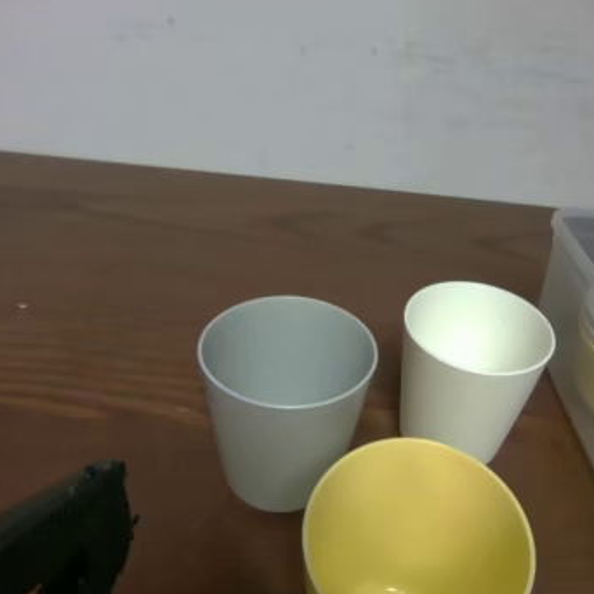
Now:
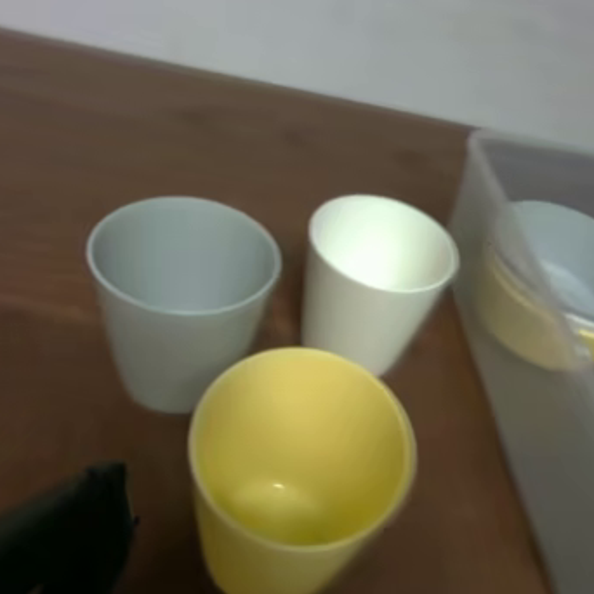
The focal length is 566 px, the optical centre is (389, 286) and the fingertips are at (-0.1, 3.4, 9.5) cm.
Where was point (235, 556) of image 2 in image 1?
out of view
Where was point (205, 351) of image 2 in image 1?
[309, 446]
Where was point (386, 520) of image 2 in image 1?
out of view
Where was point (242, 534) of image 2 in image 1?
out of view
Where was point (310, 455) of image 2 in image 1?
[423, 554]
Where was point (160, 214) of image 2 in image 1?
[262, 313]
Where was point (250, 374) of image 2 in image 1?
[358, 467]
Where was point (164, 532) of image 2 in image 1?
out of view
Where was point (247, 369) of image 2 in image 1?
[354, 461]
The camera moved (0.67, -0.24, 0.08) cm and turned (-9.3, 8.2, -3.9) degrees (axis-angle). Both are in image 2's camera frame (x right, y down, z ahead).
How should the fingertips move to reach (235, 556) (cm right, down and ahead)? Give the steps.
Same point in image 1: out of view, so can't triangulate
Depth: about 17.8 cm
Right of the camera = (x - centre x) * depth / focal length = (235 - 389) * 17.8 / 566 = -4.8 cm
Down from the camera = (y - centre y) * depth / focal length = (556 - 286) * 17.8 / 566 = 8.5 cm
From the fingertips = (right, down, depth) - fingertips = (-4.8, 8.5, 17.8) - (-0.1, 3.4, 9.5) = (-4.7, 5.1, 8.3) cm
Would the fingertips close on that exact spot? no
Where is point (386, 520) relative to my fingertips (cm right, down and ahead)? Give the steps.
Same point in image 1: out of view, so can't triangulate
Depth: about 18.1 cm
Right of the camera = (x - centre x) * depth / focal length = (386 - 389) * 18.1 / 566 = -0.1 cm
Down from the camera = (y - centre y) * depth / focal length = (520 - 286) * 18.1 / 566 = 7.5 cm
From the fingertips = (right, down, depth) - fingertips = (-0.1, 7.5, 18.1) - (-0.1, 3.4, 9.5) = (0.0, 4.1, 8.6) cm
Would the fingertips close on that exact spot? no
